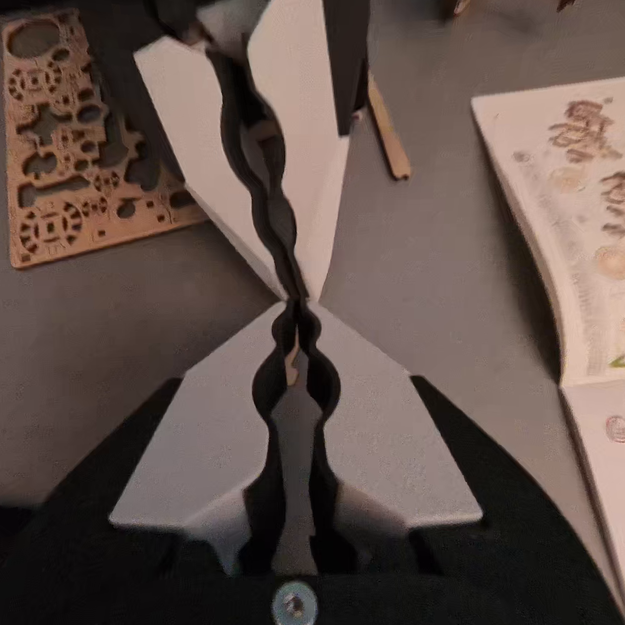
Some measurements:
Of the two, the point at 586,352 and the point at 523,250, the one nearest the camera is the point at 586,352.
Of the two, the point at 538,140 and the point at 232,493, the one nearest the camera is the point at 232,493.
Of the two, the point at 612,91 and the point at 568,443, the one nearest the camera is the point at 568,443.
The point at 595,421 has a depth from the camera of 153 millimetres.
The vector from the point at 612,91 to the point at 595,421 has a length of 168 millimetres.
